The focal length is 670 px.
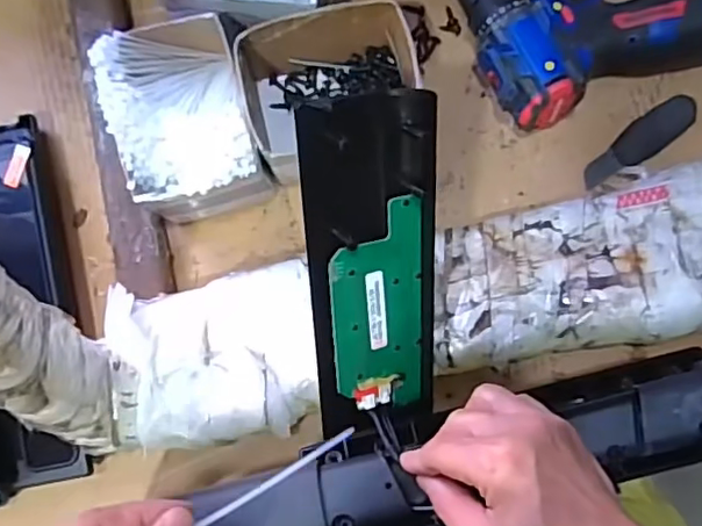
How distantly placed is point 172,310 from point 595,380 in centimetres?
28.5

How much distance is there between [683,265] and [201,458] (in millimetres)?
383

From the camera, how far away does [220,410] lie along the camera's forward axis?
1.461 ft

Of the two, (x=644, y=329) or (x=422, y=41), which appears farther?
(x=422, y=41)

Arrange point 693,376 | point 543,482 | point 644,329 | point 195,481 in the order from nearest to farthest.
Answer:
point 543,482 < point 693,376 < point 644,329 < point 195,481

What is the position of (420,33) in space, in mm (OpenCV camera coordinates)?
(56, -182, 541)

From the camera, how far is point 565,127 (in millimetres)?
526

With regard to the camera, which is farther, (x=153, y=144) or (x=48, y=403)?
(x=153, y=144)

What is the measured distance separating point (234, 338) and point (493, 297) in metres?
0.18

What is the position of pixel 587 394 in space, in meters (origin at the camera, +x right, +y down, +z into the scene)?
(0.144, 0.080, 0.392)

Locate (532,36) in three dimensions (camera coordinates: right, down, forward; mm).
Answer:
(131, -162, 481)

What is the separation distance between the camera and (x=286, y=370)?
1.503 ft

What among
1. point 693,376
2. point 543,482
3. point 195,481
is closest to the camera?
point 543,482

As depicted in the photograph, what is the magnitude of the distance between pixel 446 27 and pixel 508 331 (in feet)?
0.84

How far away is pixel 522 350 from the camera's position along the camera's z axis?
0.46 metres

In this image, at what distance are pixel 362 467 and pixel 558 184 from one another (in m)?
0.28

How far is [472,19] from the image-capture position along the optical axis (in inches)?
20.42

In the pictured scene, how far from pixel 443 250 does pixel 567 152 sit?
0.444 ft

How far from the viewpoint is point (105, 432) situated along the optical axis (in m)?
0.43

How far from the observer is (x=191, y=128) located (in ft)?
1.50

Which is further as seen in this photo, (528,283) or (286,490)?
(528,283)

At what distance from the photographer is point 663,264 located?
455 mm

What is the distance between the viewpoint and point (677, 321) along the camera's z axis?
0.44 m
